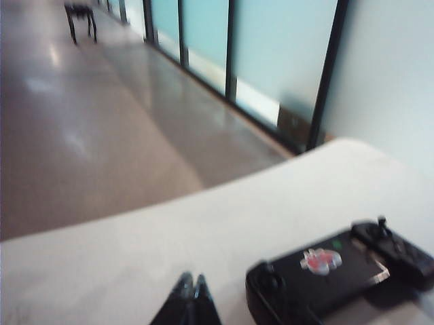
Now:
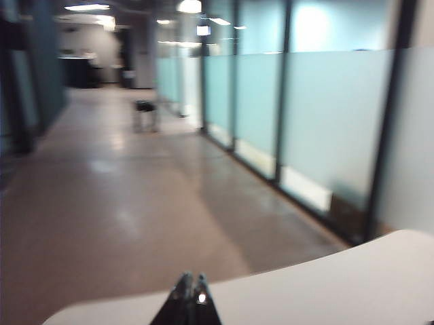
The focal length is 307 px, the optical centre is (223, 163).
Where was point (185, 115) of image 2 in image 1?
[128, 23]
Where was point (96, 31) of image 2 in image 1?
out of view
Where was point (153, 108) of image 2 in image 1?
[90, 14]
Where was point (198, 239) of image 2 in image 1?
[152, 158]
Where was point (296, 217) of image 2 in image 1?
[248, 132]
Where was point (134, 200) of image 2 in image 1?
[79, 122]
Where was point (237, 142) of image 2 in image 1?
[188, 54]
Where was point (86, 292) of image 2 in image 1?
[39, 217]
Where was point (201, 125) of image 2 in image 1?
[147, 35]
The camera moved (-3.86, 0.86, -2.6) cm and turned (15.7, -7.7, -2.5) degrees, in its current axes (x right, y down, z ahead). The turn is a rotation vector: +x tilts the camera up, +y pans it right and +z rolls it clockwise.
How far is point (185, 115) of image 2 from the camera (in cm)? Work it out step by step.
Same point in image 1: (128, 23)
Lens distortion: small
Corrected for the turn = (128, 23) rotated by (-15.7, 7.7, 2.5) degrees = (181, 115)
Parallax in x = 181 - 185 = -4 px, too small to triangulate
Estimated depth ~ 516.7 cm
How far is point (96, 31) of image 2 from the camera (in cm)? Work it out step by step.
Same point in image 1: out of view, so can't triangulate
Estimated depth ~ 536.3 cm
